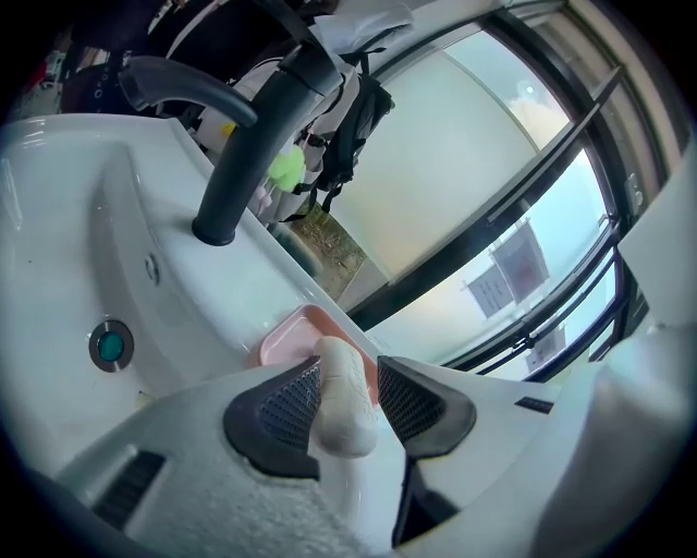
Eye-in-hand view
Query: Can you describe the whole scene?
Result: A gripper with dark textured fingertips holds a pale, rounded object over a pink dish at the edge of a white sink. The sink has a black faucet and a drain with a green center. Behind it are bags and a dark-framed window or door with papers stuck to the glass.
Query: Of the spot at pixel (306,142) and the spot at pixel (361,189), which one is farther from the camera?
Result: the spot at pixel (361,189)
Query: The spot at pixel (273,281) or the pink soap dish near (285,341): which one is nearer the camera?
Result: the pink soap dish near (285,341)
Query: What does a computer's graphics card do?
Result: It processes and produces the images shown on the screen.
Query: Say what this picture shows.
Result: It is a wide-angle view of a gripper holding a whitish, soap-like object beside a white sink with a black faucet.
Query: What is the true 3D distance from the spot at pixel (273,281) to the spot at pixel (255,142)?
Result: 126 millimeters
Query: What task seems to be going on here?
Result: Picking up or placing a bar of soap
